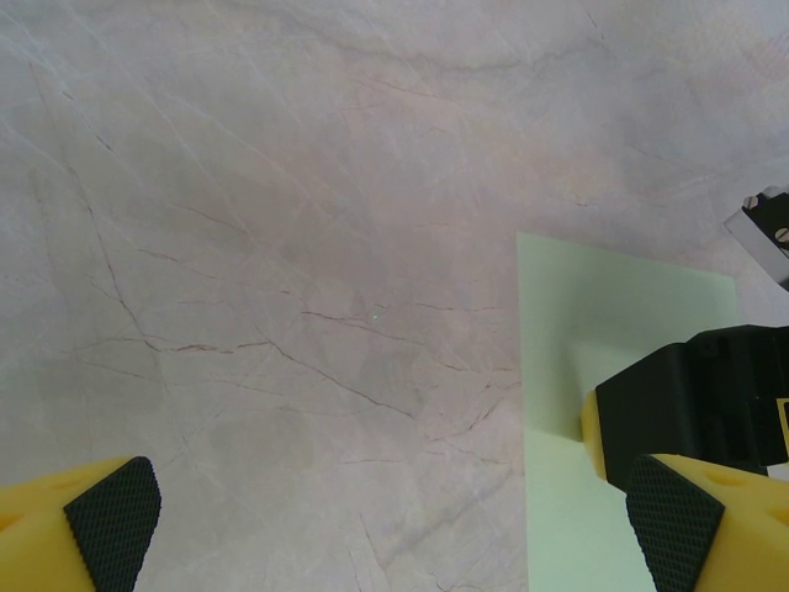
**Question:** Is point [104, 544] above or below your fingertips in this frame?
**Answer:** below

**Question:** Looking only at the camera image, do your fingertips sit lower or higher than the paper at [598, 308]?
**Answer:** lower

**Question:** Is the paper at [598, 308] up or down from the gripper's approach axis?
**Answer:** down

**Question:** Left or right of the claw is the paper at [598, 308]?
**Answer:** right

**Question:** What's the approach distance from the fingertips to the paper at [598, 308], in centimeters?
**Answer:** 14.4

